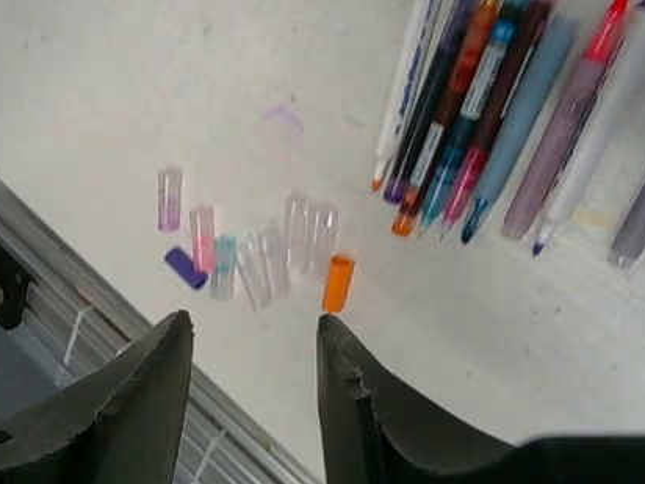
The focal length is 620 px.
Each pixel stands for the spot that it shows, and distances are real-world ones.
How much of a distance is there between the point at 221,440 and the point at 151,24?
286mm

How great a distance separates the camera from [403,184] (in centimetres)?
30.3

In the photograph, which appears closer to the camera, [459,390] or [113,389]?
[113,389]

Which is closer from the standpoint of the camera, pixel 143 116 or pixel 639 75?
pixel 639 75

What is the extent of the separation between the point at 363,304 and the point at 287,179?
81mm

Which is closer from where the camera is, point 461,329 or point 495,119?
point 495,119

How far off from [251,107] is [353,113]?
0.063 m

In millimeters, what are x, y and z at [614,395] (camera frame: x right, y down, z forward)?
(133, 70, 286)

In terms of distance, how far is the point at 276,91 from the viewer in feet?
1.086

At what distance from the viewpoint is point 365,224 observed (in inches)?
12.84

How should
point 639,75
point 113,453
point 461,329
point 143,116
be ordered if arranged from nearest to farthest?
1. point 113,453
2. point 639,75
3. point 461,329
4. point 143,116

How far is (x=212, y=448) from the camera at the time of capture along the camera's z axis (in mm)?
443

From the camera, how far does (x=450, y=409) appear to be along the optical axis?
0.330m

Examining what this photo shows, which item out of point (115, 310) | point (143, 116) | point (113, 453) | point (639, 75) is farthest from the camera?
point (115, 310)

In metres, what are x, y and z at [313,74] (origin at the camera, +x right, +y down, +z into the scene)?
(-0.005, -0.086, 0.317)

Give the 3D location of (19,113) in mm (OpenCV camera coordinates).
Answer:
(-226, -96, 444)

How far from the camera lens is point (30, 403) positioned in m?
0.554

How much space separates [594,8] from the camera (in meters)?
0.250

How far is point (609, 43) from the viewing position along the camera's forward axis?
244 millimetres

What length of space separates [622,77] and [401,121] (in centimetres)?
9.3

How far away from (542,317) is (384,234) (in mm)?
86

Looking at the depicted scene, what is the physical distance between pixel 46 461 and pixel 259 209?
0.299m

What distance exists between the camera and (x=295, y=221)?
341mm
